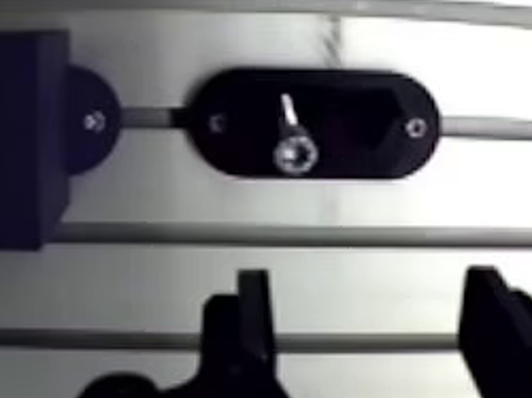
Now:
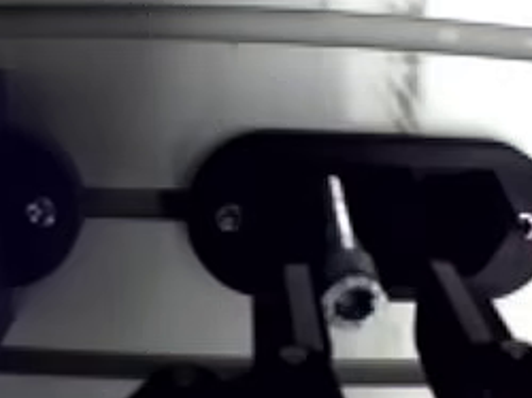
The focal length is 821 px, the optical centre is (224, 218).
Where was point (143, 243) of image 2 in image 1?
[160, 144]
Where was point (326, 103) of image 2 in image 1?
[278, 49]
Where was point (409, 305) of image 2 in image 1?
[341, 184]
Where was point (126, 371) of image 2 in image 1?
[147, 236]
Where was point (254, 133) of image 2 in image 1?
[232, 70]
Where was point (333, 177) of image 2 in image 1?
[284, 95]
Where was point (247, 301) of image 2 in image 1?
[230, 179]
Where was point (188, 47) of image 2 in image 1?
[186, 15]
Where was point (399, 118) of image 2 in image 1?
[327, 58]
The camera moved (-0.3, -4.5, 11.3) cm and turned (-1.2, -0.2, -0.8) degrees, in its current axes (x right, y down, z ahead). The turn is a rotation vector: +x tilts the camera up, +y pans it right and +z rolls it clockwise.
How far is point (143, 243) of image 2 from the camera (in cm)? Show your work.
In image 1: (160, 144)
Lens distortion: small
With the camera's turn undone = (160, 144) rotated by (1.2, 0.2, 0.8) degrees = (164, 126)
Disparity in y = 126 - 243 = -117 px
Pixels from centre = 126 - 218 = -92 px
Depth = (focal length · move down - pixels from centre · move ahead) / disparity = (821 · (-4.5) - (-92) · 11.3) / (-117) = (-3694.5 - (-1039.6)) / (-117) = -2654.9 / (-117) = 22.7 cm
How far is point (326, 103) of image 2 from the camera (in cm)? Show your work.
In image 1: (278, 49)
Lens distortion: small
With the camera's turn undone = (278, 49) rotated by (1.2, 0.2, 0.8) degrees = (284, 32)
Disparity in y = 32 - 103 = -71 px
Pixels from centre = 32 - 218 = -186 px
Depth = (focal length · move down - pixels from centre · move ahead) / disparity = (821 · (-4.5) - (-186) · 11.3) / (-71) = (-3694.5 - (-2101.8)) / (-71) = -1592.7 / (-71) = 22.4 cm
